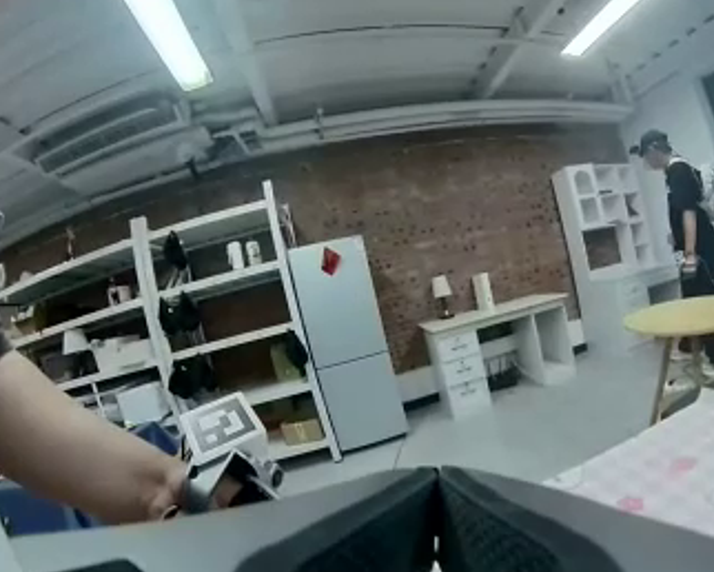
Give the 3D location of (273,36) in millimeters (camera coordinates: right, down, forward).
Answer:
(-621, -1641, 2016)

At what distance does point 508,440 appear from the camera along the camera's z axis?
1.79 meters

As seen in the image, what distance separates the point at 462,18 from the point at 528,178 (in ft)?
5.36

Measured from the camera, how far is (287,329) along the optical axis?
2.26 meters

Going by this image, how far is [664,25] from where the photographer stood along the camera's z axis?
1.71 m

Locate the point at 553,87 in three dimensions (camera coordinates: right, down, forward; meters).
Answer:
(1.958, -2.179, 2.888)

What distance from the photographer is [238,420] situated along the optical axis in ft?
0.97

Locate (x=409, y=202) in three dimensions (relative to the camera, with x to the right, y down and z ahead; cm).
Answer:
(45.0, -75.3, 296.3)

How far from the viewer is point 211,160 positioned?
2852mm

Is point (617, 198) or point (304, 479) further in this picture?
point (617, 198)

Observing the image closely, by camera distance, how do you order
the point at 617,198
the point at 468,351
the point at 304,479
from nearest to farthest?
the point at 304,479
the point at 468,351
the point at 617,198

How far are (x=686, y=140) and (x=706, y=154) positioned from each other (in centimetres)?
26.8

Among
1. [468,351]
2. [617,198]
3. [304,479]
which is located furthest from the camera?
[617,198]

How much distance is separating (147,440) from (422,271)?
7.682 feet

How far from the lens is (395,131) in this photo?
2.84m

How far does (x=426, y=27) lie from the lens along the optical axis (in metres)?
2.08

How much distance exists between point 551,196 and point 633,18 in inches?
71.46

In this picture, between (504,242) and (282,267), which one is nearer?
(282,267)

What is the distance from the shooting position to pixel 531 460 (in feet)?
4.93

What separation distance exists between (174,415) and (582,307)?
363.2 cm

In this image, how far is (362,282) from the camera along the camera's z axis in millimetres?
2322

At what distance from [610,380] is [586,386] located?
209 millimetres

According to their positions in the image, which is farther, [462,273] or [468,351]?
[462,273]
